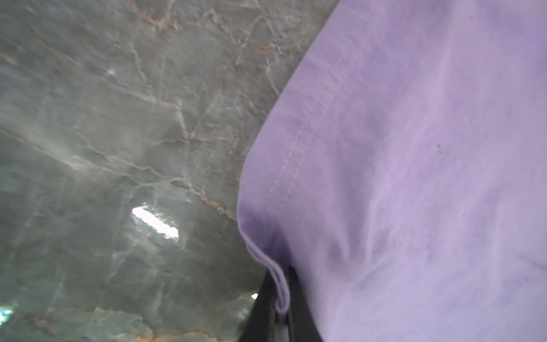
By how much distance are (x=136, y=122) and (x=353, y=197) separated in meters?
0.096

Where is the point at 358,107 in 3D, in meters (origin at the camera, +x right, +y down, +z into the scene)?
(0.036, -0.026, 0.086)

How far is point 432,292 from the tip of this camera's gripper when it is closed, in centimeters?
8.9

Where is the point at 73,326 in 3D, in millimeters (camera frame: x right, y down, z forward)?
(-85, 61, 79)

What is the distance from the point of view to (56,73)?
0.068 metres

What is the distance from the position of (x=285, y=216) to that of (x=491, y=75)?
0.407 feet

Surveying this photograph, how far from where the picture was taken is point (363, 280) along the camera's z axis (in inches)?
3.79

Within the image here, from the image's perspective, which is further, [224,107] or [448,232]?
[448,232]

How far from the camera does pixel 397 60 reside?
8.6 centimetres

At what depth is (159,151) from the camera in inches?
3.04

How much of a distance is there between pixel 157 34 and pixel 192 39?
0.48 inches

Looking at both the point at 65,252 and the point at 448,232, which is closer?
the point at 65,252

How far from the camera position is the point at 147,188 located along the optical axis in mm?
78

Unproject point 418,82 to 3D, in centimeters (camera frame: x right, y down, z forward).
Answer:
(6.5, -3.8, 8.9)

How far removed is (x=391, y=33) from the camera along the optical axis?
84 mm

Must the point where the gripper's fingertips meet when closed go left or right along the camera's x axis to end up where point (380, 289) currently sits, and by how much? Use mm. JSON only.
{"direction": "right", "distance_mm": 53}

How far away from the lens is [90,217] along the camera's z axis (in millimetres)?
76

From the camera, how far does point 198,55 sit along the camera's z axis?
0.075m

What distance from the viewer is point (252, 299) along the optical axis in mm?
92

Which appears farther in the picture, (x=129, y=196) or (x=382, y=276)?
(x=382, y=276)

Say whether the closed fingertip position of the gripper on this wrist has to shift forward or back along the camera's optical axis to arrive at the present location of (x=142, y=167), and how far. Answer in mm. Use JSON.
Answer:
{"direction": "back", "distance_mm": 18}

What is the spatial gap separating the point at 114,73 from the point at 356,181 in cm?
10.6

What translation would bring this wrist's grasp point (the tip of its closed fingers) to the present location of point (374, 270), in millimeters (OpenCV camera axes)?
(48, -2, 1)

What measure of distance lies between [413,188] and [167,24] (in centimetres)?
12.7

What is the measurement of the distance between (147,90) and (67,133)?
0.032 m
